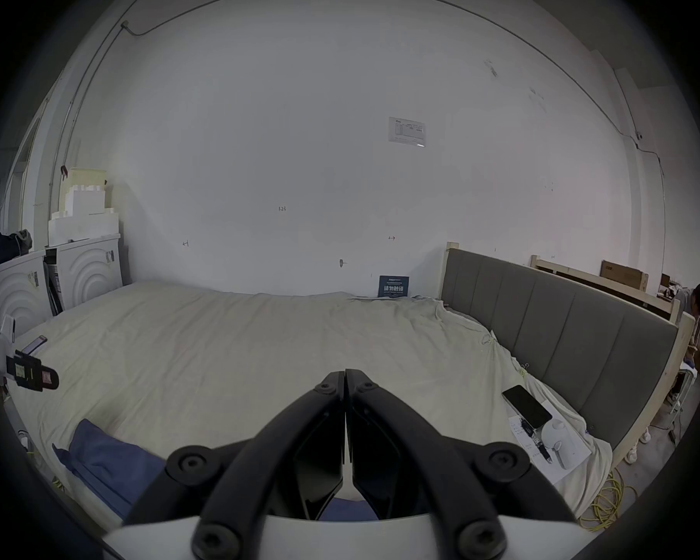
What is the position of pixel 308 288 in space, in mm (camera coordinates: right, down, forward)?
(-236, 46, 1222)

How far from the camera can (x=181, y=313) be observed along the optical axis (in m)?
0.752

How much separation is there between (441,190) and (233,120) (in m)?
1.309

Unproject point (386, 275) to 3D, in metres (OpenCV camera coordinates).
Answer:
(0.206, -0.024, 1.240)

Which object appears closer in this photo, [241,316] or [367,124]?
[241,316]

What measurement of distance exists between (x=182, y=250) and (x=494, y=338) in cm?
167.6

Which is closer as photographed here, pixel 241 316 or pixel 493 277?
pixel 493 277

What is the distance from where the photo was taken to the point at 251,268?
1172 millimetres

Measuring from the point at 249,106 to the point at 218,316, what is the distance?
1173 mm

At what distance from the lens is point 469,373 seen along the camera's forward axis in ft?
1.712

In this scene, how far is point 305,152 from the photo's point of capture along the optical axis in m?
1.042

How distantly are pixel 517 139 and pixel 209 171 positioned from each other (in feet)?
6.822

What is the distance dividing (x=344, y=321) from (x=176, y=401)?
641 mm

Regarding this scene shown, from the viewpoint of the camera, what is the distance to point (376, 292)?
125.9 cm

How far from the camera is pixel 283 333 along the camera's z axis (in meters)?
0.723

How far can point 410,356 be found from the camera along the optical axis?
0.625 meters

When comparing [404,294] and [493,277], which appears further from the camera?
[404,294]

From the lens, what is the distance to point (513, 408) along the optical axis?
0.370 metres

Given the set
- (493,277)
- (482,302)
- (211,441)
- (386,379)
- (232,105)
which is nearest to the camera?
(211,441)

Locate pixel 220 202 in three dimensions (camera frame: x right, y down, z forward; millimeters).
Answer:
(-745, -443, 1068)

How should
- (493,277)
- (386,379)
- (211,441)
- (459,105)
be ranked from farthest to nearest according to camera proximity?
(459,105) > (493,277) > (386,379) > (211,441)

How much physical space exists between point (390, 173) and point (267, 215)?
713mm

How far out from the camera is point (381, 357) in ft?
2.033
